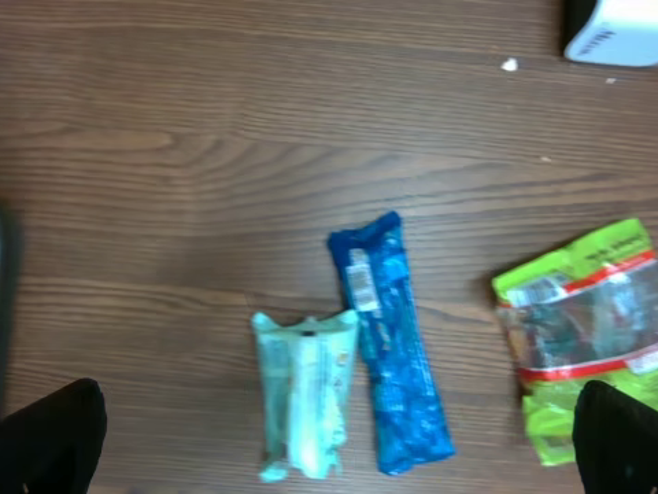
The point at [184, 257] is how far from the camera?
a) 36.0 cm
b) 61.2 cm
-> a) 36.0 cm
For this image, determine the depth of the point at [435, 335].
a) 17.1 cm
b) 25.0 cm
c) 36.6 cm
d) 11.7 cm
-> c) 36.6 cm
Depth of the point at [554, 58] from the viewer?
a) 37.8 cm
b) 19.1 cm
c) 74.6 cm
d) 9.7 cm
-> a) 37.8 cm
